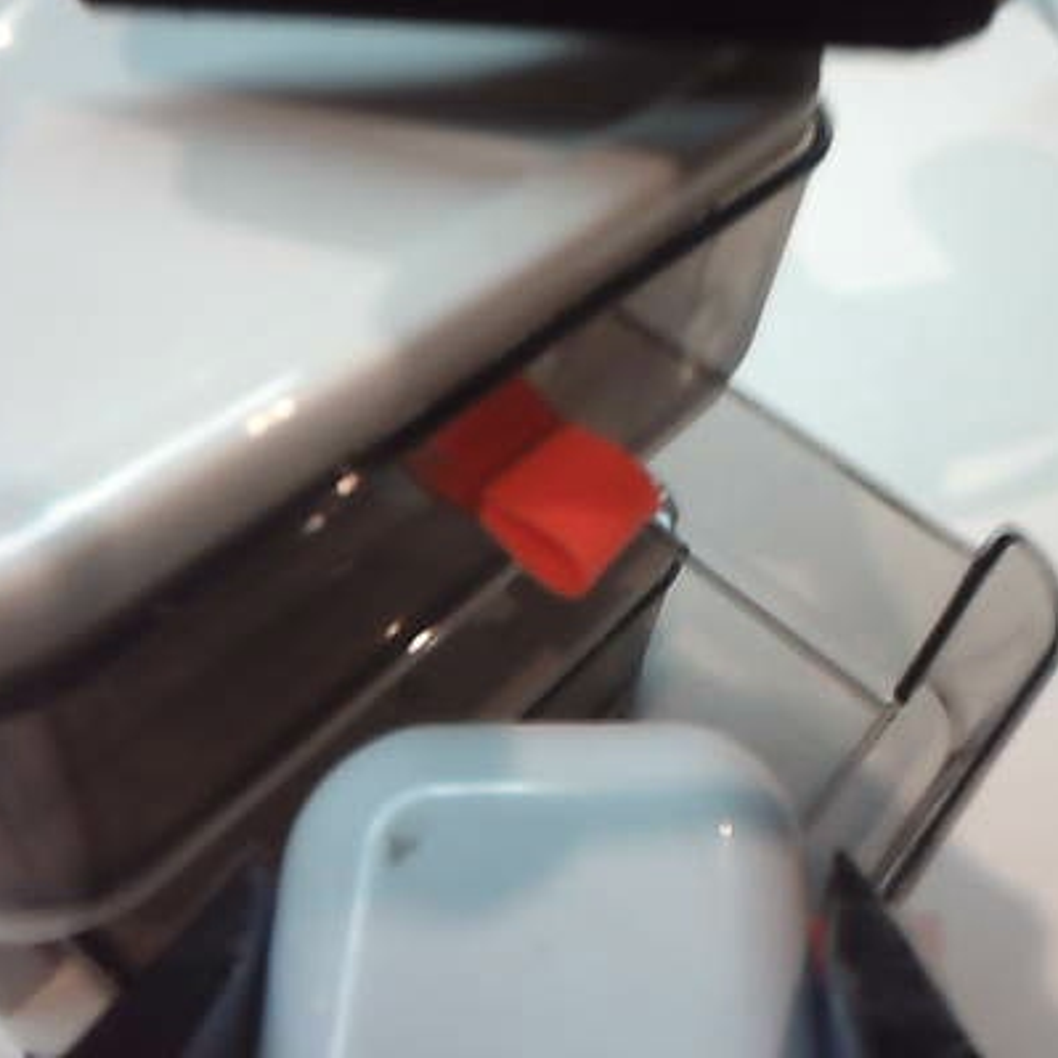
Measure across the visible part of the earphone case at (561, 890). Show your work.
Actual span ≈ 3.9 cm
Edge pixels: (277, 890), (807, 890)
Span in pixels = 807 - 277 = 530 px
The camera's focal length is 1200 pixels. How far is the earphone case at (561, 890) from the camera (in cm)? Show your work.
Depth = focal length × actual span / span in pixels = 1200 × 3.9 / 530 = 8.8 cm
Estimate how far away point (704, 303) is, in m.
0.15
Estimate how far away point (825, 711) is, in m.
0.27
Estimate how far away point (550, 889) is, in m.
0.09
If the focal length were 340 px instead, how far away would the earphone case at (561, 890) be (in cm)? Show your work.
Depth = focal length × actual span / span in pixels = 340 × 3.9 / 530 = 2.5 cm
